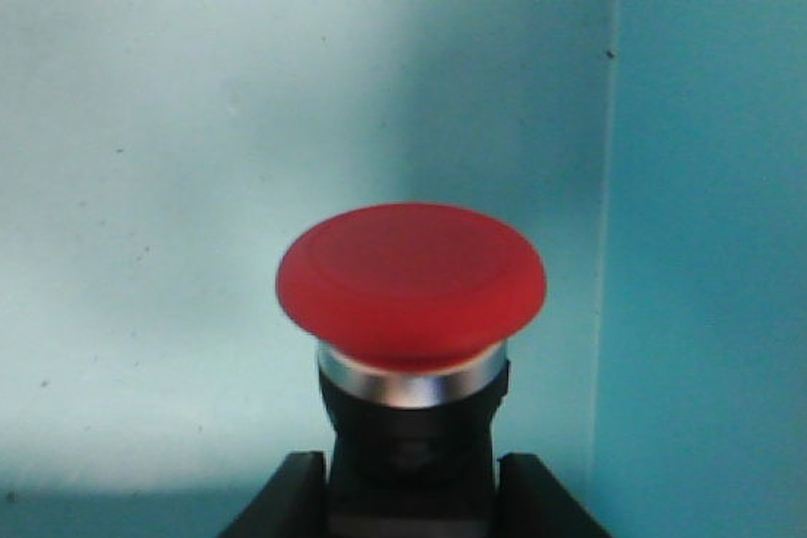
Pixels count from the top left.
> the red button, width
Tell me briefly.
The breadth of the red button is about 4.1 cm.
